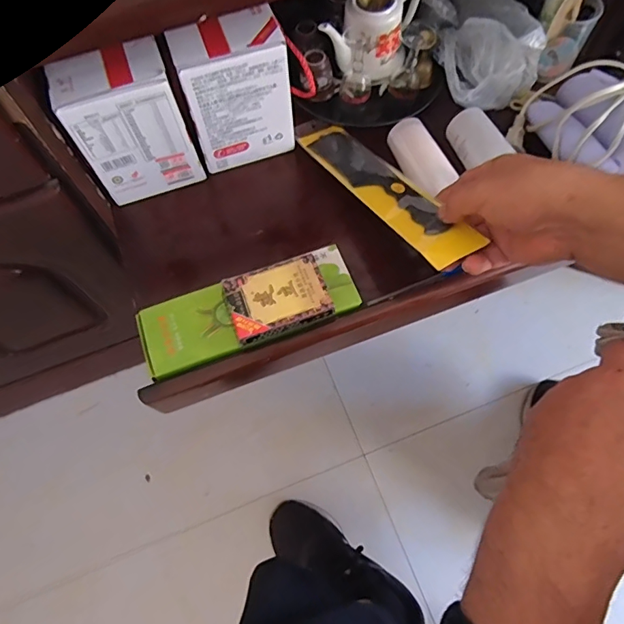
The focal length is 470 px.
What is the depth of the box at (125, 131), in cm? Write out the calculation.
Endpoints: (94, 50), (149, 197)
Actual size ≈ 15.2 cm
Size in the image = √((149 - 94)² + (197 - 50)²) = 157 px
Depth = focal length · actual size / size in the image = 470 · 15.2 / 157 = 45.5 cm
